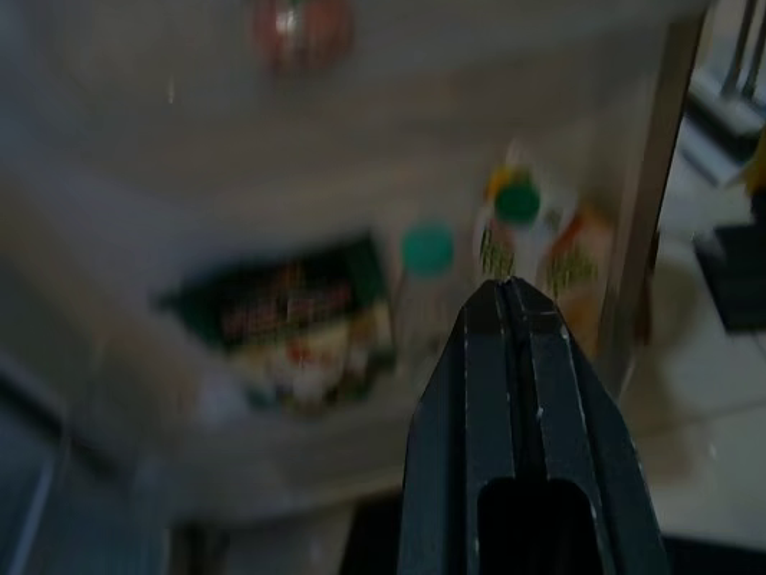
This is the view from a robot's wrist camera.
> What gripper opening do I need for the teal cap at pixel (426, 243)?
It's about 2.9 centimetres across.
